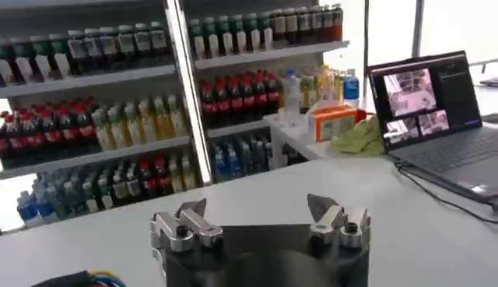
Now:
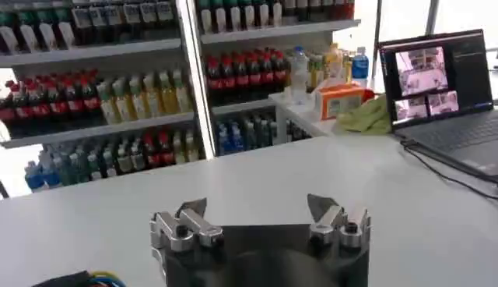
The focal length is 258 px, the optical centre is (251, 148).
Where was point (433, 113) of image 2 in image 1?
[424, 133]
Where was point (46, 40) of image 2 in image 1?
[41, 71]
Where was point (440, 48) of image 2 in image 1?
[426, 70]
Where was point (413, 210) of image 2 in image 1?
[411, 236]
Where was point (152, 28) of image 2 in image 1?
[146, 56]
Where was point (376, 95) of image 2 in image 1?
[368, 115]
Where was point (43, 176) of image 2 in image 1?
[36, 206]
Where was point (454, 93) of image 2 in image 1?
[443, 113]
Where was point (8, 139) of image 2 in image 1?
[1, 170]
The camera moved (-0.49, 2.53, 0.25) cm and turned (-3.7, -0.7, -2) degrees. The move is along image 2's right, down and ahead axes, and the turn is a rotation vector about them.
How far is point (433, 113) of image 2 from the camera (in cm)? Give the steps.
Same point in image 1: (424, 133)
Lens distortion: small
Corrected for the turn = (424, 133) rotated by (3.7, 0.7, 2) degrees = (430, 122)
Parallax in y = 122 - 113 = 9 px, too small to triangulate
Depth by eye ≈ 71.7 cm
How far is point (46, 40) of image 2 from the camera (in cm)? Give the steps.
Same point in image 1: (41, 71)
Lens distortion: small
Corrected for the turn = (41, 71) rotated by (3.7, 0.7, 2) degrees = (45, 46)
Parallax in y = 46 - 40 = 6 px, too small to triangulate
Depth by eye ≈ 112.1 cm
